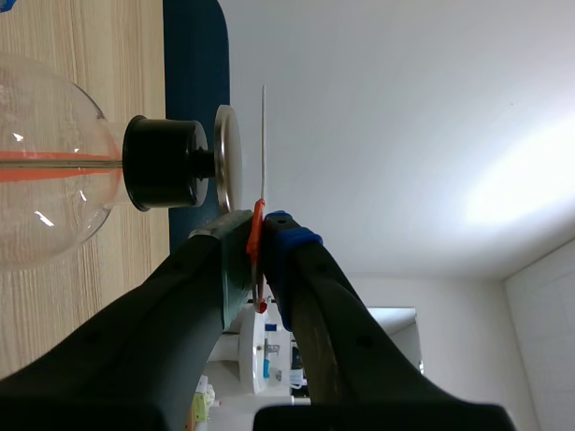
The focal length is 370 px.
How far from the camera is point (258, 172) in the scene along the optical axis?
150.6 cm

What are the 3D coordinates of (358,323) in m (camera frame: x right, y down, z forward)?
(0.014, 0.021, 0.071)

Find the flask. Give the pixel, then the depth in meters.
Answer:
(36, 170), 0.130 meters

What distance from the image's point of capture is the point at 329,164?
1446mm

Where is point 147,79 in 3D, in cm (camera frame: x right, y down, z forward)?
(-17.0, -16.5, 44.3)

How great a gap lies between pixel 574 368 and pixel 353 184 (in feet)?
5.357

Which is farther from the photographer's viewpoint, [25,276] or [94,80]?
[94,80]

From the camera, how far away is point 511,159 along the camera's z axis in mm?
1388

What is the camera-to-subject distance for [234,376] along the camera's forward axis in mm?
2276

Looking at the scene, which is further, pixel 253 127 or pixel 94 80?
pixel 253 127

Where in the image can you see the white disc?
(229, 160)

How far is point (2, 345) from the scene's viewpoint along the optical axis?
0.748 feet

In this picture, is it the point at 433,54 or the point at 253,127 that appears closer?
the point at 433,54

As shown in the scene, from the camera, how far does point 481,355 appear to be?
7.778 feet

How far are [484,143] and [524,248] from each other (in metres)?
1.120

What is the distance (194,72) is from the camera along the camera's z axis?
0.550 metres

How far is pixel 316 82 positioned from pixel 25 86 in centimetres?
103.9

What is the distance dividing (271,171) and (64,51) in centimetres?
122.2

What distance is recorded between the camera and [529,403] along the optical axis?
2233 millimetres
